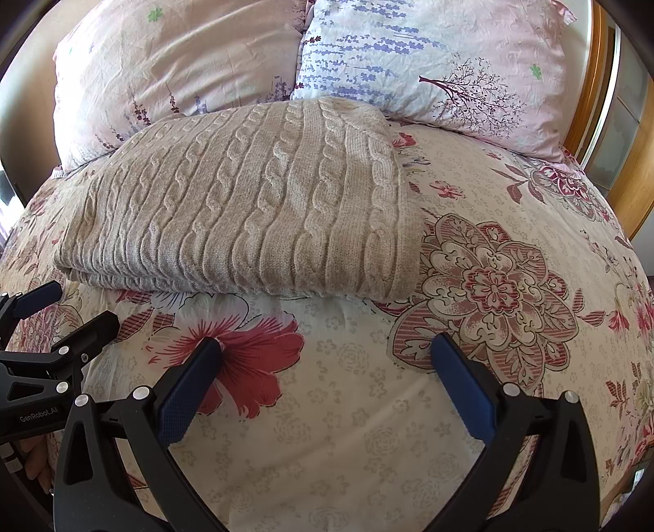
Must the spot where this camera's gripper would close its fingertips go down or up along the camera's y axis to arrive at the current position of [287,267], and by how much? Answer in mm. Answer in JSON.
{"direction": "up", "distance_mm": 36}

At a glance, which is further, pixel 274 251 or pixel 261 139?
pixel 261 139

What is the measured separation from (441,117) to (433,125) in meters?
0.022

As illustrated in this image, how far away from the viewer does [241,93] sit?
256mm

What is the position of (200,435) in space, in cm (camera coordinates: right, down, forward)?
(-5.4, 7.3, 8.0)

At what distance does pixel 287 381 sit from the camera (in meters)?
0.099

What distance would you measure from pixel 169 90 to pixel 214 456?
0.382 meters

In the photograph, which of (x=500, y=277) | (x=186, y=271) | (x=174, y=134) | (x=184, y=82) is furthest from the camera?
(x=184, y=82)

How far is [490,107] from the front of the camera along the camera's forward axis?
0.205 metres

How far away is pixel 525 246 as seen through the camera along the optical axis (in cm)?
14.7

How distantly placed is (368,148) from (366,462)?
0.512 ft

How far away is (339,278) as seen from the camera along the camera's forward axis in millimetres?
93

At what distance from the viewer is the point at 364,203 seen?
0.367ft

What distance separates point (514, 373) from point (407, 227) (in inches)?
3.75

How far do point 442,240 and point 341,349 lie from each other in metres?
0.096

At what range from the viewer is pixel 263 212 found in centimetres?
11.1

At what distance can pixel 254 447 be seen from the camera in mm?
79

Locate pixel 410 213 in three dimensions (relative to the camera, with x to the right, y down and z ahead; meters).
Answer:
(0.035, -0.022, 0.100)

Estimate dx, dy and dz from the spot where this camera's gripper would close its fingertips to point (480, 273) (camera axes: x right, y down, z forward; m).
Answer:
(0.092, -0.032, 0.004)

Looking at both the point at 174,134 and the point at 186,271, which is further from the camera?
the point at 174,134

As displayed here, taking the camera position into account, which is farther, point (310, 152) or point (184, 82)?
point (184, 82)

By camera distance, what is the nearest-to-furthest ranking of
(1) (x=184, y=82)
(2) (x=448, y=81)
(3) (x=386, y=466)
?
(3) (x=386, y=466) → (2) (x=448, y=81) → (1) (x=184, y=82)

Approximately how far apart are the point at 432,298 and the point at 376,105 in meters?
0.241

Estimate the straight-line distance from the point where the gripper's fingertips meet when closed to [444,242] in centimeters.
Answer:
9.3

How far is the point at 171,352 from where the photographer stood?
10.6cm

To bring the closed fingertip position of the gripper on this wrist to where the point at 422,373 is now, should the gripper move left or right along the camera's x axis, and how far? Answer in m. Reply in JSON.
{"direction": "right", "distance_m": 0.042}

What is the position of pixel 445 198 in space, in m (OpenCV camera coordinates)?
(0.094, -0.053, 0.178)
